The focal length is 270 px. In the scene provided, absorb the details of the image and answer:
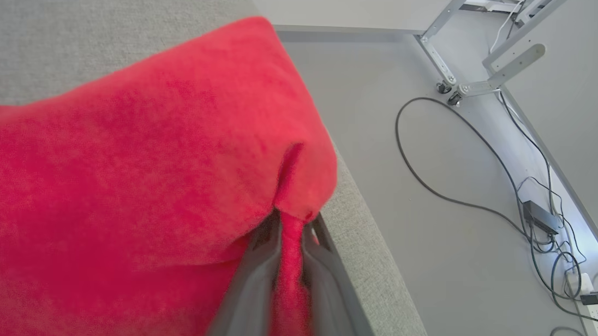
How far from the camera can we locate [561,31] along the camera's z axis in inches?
24.88

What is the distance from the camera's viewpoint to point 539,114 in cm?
68.5

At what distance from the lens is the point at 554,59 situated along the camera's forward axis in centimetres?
65.2

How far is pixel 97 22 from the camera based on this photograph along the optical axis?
186 mm

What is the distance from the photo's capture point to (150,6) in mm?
218

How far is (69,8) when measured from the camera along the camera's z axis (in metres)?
0.183

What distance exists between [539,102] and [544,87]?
0.036m

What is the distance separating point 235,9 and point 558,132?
0.812 m

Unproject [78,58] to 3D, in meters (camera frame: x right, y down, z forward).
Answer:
(-0.139, -0.069, 0.164)

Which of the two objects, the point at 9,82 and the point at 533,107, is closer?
the point at 9,82

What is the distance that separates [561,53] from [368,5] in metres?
0.467

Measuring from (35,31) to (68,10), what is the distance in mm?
32

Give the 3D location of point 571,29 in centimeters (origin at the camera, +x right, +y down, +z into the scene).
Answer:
(62.1, -31.7, 61.6)

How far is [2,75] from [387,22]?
76.8cm

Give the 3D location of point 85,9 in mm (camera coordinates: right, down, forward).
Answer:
(-155, -116, 189)

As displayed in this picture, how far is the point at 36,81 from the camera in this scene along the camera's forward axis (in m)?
0.145

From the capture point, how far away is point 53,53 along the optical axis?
0.159 m

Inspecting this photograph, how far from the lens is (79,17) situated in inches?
7.19

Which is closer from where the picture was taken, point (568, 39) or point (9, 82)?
point (9, 82)

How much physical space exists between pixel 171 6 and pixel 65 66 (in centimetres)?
10.7
